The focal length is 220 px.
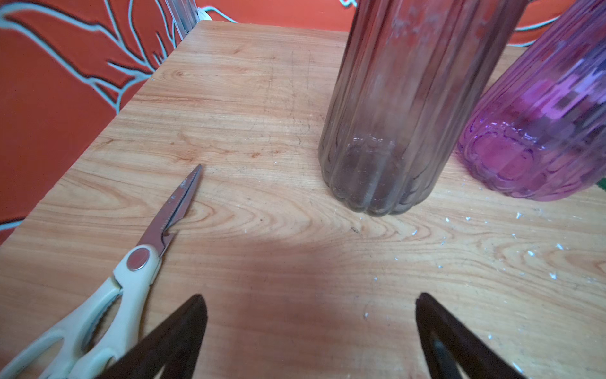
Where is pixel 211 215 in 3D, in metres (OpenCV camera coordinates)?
(-0.079, 0.021, 0.191)

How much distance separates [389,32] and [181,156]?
0.211m

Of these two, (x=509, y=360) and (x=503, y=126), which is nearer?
(x=509, y=360)

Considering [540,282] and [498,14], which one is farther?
[540,282]

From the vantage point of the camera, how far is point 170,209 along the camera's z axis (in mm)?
188

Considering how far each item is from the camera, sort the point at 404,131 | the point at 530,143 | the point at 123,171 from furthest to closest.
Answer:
the point at 123,171
the point at 530,143
the point at 404,131

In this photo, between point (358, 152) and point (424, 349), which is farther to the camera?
point (358, 152)

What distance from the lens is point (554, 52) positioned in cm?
13.3

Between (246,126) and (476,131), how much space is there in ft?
0.750

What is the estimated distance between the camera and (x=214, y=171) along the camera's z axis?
0.216m

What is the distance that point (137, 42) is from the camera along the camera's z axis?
0.331 meters

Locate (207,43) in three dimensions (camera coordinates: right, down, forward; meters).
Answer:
(-0.151, -0.216, 0.339)

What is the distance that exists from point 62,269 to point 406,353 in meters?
0.253

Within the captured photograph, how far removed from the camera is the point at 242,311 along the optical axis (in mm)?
155

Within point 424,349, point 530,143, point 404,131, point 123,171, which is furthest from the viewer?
point 123,171

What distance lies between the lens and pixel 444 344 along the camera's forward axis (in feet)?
0.228

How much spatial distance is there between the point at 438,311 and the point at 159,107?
0.319 metres

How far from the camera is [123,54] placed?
31.3cm

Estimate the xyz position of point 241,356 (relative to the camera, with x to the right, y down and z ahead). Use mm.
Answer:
(-39, 99, 142)

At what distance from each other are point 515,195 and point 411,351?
0.523 feet

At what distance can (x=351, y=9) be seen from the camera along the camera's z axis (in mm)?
352

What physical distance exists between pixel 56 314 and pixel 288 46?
14.53 inches

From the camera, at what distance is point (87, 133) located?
282 millimetres
